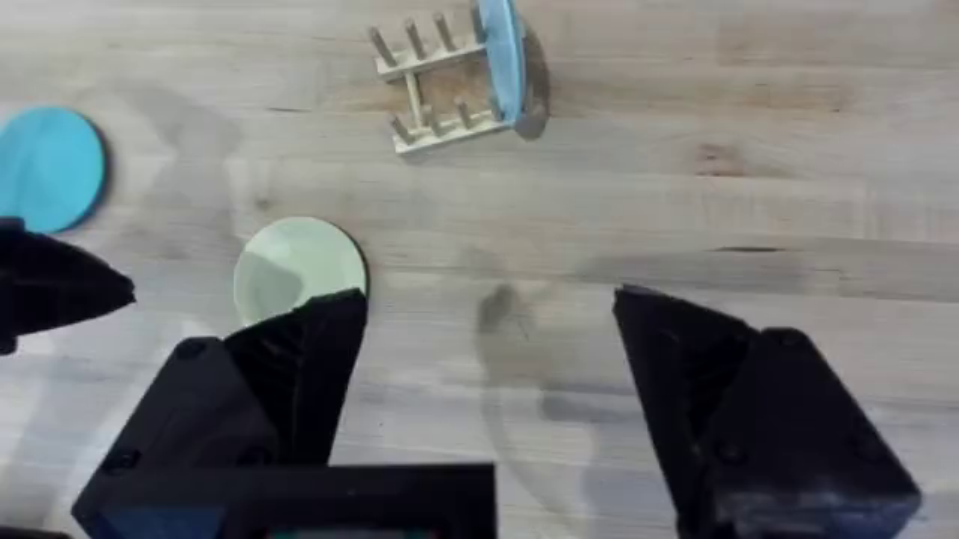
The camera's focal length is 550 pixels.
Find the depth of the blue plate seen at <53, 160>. Maybe 49.0 cm.
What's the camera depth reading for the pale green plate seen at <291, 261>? It's 46.9 cm away.
